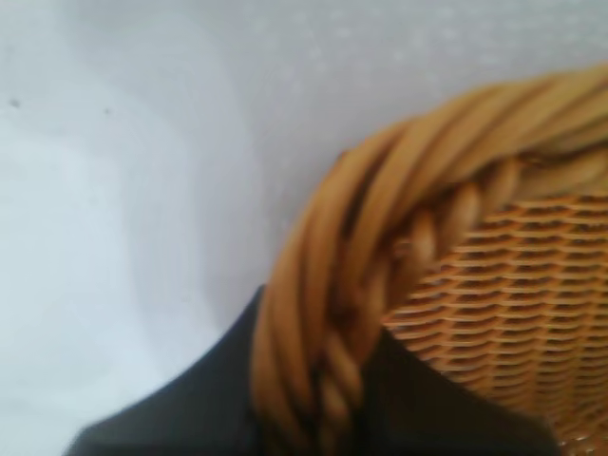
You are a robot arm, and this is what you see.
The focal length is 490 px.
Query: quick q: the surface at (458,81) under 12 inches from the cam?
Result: yes
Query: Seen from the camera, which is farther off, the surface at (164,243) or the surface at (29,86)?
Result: the surface at (164,243)
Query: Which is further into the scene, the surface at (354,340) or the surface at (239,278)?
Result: the surface at (239,278)
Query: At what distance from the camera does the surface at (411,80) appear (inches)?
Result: 6.5 inches
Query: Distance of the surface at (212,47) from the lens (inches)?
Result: 5.6 inches
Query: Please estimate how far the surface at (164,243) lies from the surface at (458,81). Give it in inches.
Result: 4.4 inches
